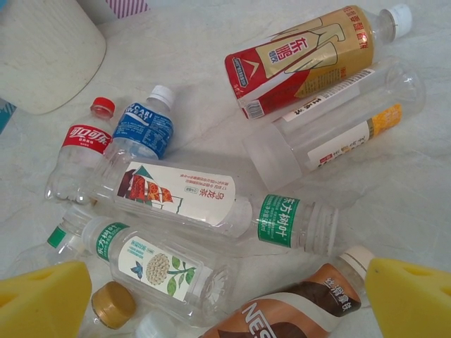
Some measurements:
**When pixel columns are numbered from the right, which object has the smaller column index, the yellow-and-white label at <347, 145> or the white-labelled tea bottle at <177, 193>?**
the yellow-and-white label

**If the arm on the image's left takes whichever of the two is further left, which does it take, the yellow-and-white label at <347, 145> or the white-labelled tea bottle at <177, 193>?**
the white-labelled tea bottle

